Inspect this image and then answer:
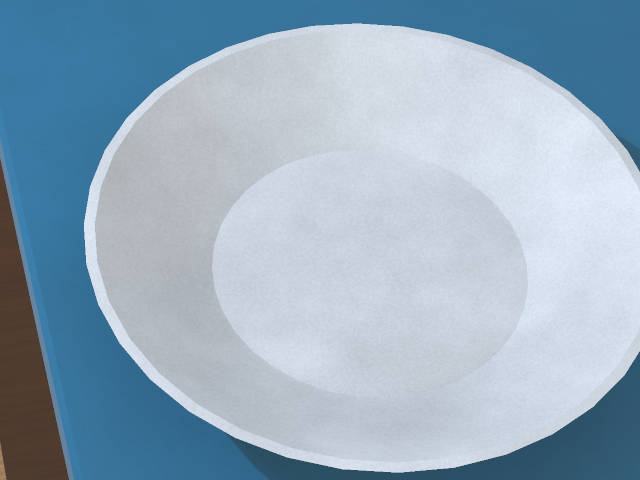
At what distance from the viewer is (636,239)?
48.0cm

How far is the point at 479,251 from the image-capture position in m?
0.49

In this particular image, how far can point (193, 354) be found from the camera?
1.491 feet

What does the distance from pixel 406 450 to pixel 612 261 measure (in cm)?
9.1

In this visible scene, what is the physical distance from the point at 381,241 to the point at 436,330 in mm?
35

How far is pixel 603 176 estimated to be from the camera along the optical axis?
49.6 cm

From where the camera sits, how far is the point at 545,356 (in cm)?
46.5

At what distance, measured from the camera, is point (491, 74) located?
51.9cm

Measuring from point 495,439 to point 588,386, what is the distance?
0.03 metres

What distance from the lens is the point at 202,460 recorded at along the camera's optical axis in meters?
0.45

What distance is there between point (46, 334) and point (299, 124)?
103mm

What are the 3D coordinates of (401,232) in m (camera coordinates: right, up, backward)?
(0.024, 0.002, -0.498)

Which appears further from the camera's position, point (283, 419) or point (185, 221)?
point (185, 221)

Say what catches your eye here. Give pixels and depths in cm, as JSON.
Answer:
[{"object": "plate", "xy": [370, 247], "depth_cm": 49.4}]

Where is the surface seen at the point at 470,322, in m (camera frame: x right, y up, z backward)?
(0.043, -0.023, -0.479)

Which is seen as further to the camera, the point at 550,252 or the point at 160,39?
the point at 160,39

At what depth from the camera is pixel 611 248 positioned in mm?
483

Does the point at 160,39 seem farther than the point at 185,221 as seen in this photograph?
Yes
